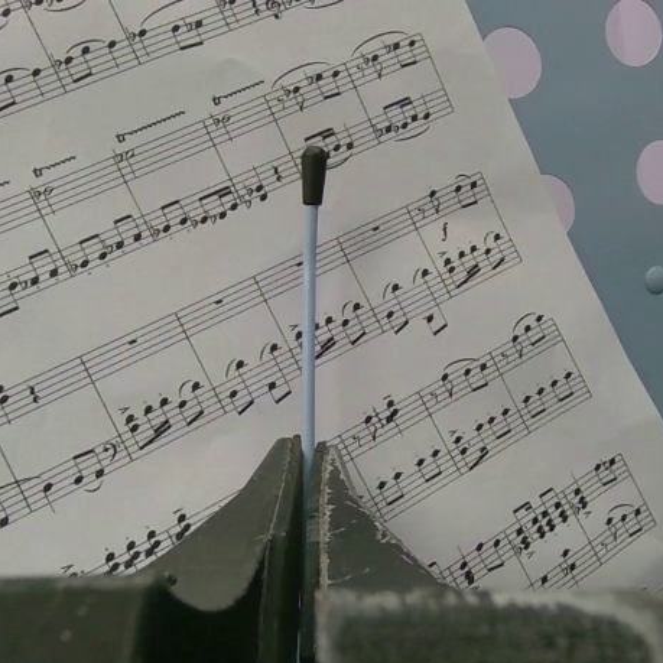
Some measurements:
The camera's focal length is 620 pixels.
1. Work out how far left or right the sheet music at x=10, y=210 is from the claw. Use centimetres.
left 7cm
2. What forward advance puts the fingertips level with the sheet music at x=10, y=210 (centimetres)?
5cm
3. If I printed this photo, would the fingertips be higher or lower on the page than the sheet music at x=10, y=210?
lower
